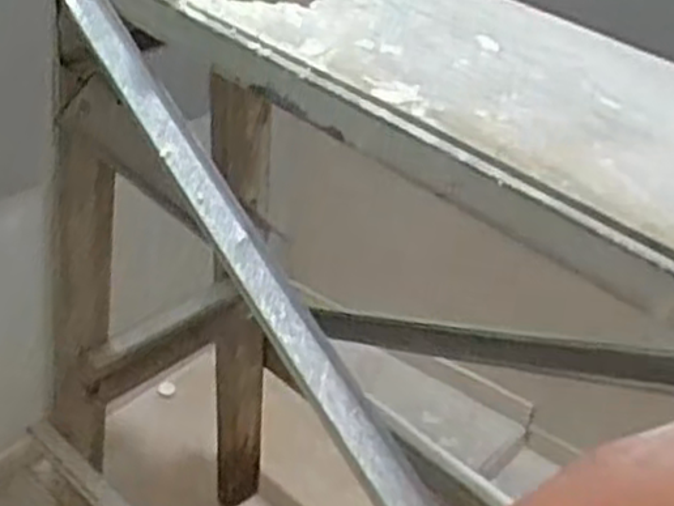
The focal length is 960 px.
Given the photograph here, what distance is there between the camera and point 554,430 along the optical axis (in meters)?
1.983

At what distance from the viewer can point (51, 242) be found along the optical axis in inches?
42.00

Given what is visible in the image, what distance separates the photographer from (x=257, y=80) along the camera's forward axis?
2.425 feet

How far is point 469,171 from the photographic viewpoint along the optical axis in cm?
64.0

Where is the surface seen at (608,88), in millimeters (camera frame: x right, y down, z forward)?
(194, -119, 720)

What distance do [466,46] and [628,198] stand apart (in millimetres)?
213

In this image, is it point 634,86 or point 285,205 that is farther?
point 285,205

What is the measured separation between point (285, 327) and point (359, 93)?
0.683 feet

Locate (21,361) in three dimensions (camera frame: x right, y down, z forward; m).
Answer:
(-0.537, 0.185, 1.586)

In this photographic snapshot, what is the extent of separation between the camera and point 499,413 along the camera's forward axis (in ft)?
6.542

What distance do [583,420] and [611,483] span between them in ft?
5.457

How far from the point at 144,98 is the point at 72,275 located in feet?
1.109

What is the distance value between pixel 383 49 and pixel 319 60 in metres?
0.054

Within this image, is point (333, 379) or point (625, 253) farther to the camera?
point (333, 379)

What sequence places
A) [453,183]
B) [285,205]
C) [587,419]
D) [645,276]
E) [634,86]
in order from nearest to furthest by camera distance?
[645,276] < [453,183] < [634,86] < [285,205] < [587,419]

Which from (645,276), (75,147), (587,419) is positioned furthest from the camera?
(587,419)

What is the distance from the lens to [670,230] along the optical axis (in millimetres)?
587

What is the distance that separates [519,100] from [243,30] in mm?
220

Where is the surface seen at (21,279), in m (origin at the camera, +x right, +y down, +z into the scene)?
(-0.518, 0.043, 1.529)

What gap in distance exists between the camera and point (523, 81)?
2.344 feet

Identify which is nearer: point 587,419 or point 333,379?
point 333,379

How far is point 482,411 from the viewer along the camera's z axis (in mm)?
2013

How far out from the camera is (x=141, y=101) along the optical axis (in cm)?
82.6
